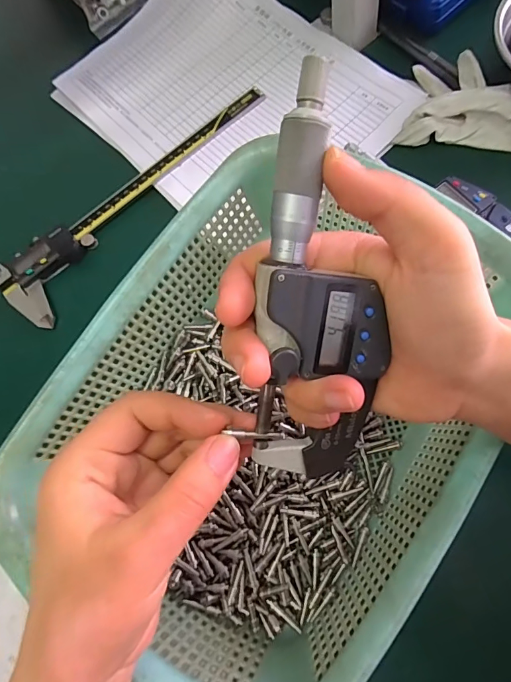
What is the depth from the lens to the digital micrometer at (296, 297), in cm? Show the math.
Edge pixels: (322, 58), (317, 477)
Actual span parallel to the image plane: about 16.0 cm
Span in the image = sqrt((322 - 317)^2 + (477 - 58)^2) = 419 px
Focal length: about 410 px
Depth = focal length * actual span / span in the image = 410 * 16.0 / 419 = 15.7 cm
